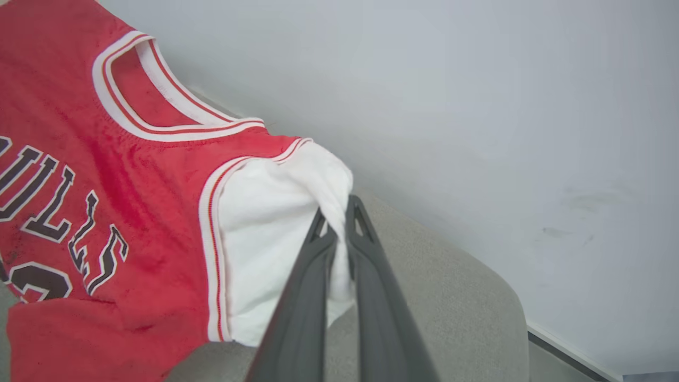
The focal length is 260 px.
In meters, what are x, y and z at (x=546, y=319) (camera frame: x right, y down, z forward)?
(0.578, 0.364, 0.685)

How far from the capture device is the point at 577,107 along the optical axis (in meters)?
0.368

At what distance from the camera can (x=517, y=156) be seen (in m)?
0.450

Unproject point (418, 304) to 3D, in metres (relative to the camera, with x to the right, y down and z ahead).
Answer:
(0.116, 0.167, 0.365)

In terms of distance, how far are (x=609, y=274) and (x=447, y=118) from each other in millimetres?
495

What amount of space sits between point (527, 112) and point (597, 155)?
0.439 feet

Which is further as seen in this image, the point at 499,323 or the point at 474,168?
the point at 474,168

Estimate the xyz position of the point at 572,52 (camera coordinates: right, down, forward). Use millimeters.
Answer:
(318, -184, 332)

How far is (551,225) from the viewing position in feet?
1.654

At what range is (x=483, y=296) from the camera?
0.420 meters

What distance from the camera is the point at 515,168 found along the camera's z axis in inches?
18.36

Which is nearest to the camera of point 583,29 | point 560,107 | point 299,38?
point 583,29

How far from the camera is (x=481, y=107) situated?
426 millimetres

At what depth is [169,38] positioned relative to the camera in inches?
23.93

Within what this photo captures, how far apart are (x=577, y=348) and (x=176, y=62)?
137.3 cm

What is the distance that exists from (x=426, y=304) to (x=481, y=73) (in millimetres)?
361

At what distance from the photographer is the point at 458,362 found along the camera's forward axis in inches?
13.17

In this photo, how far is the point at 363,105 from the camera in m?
0.512

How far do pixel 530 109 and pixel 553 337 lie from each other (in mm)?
705

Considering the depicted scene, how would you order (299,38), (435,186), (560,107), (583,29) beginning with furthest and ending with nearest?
(435,186), (299,38), (560,107), (583,29)

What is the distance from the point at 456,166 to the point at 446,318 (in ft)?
0.934

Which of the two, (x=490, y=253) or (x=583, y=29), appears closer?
(x=583, y=29)

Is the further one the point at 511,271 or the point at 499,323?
the point at 511,271
